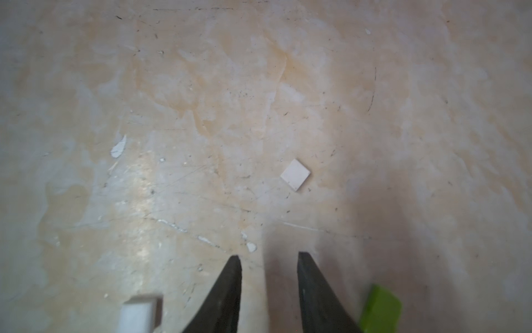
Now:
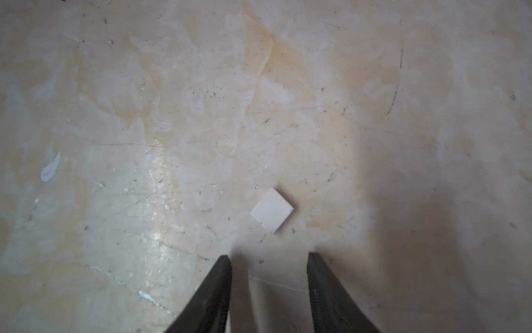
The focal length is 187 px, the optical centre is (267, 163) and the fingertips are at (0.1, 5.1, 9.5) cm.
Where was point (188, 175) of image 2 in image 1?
[230, 152]
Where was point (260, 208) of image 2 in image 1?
[287, 172]
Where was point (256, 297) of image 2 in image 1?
[286, 236]
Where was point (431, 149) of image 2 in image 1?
[398, 134]
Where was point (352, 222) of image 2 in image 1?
[349, 183]
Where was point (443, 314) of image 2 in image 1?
[410, 240]
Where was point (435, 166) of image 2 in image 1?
[401, 145]
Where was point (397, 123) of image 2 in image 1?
[375, 117]
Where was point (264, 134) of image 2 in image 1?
[284, 123]
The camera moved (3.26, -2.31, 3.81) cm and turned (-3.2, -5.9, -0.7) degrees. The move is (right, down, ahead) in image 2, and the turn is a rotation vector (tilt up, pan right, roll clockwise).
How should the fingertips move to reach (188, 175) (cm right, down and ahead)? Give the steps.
Match in image 1: (230, 152)
Lens distortion: small
Without the rotation = (230, 152) rotated by (3.2, 5.9, 0.7) degrees = (250, 141)
Shift in x = 250 - 188 = 62 px
Pixels from centre = 250 - 267 = -17 px
Depth = (focal length · move right - pixels from centre · move ahead) / shift = (187 · 3.26 - (-17) · 3.81) / 62 = (609.62 - (-64.77)) / 62 = 674.39 / 62 = 10.9 cm
Right of the camera = (x - centre x) · depth / focal length = (188 - 267) · 10.9 / 187 = -4.6 cm
Down from the camera = (y - centre y) · depth / focal length = (175 - 163) · 10.9 / 187 = 0.7 cm
From the fingertips = (right, down, depth) - fingertips = (-4.6, 0.7, 10.9) - (0.1, 5.1, 9.5) = (-4.7, -4.4, 1.4) cm
Between the fingers? no
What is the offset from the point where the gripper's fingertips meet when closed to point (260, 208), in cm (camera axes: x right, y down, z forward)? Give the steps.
Match in image 1: (287, 172)
Lens distortion: small
Without the rotation = (287, 172) rotated by (3.2, 5.9, 0.7) degrees = (307, 162)
Shift in x = 307 - 260 = 47 px
Pixels from centre = 307 - 267 = 40 px
Depth = (focal length · move right - pixels from centre · move ahead) / shift = (187 · 3.26 - 40 · 3.81) / 47 = (609.62 - 152.4) / 47 = 457.22 / 47 = 9.7 cm
Right of the camera = (x - centre x) · depth / focal length = (260 - 267) · 9.7 / 187 = -0.4 cm
Down from the camera = (y - centre y) · depth / focal length = (208 - 163) · 9.7 / 187 = 2.3 cm
From the fingertips = (right, down, depth) - fingertips = (-0.4, 2.3, 9.7) - (0.1, 5.1, 9.5) = (-0.5, -2.8, 0.2) cm
Between the fingers? no
